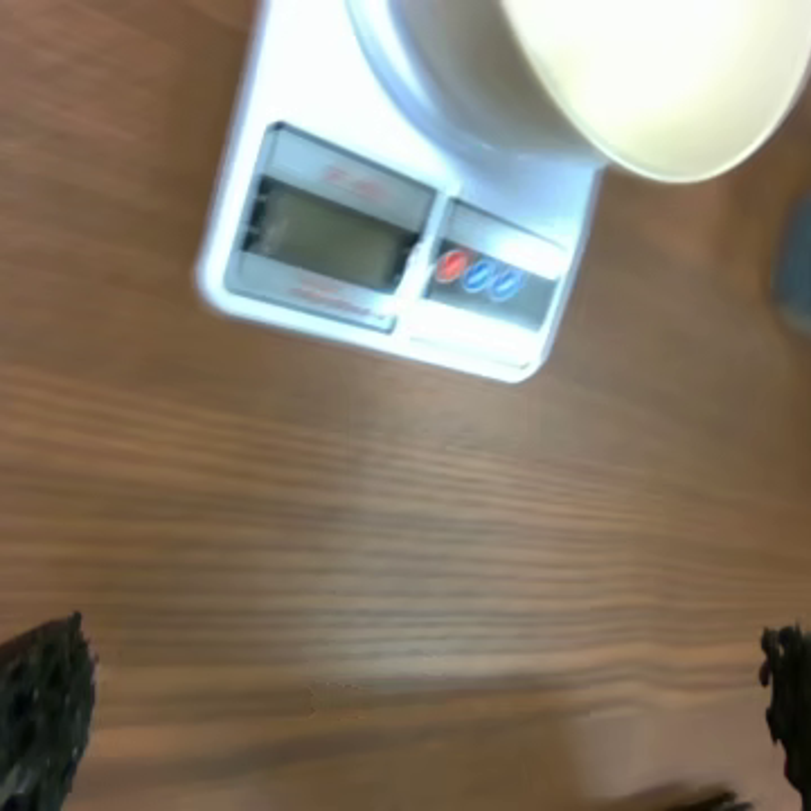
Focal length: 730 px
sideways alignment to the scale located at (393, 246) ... Left: 1.9 cm
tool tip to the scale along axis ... 19.0 cm
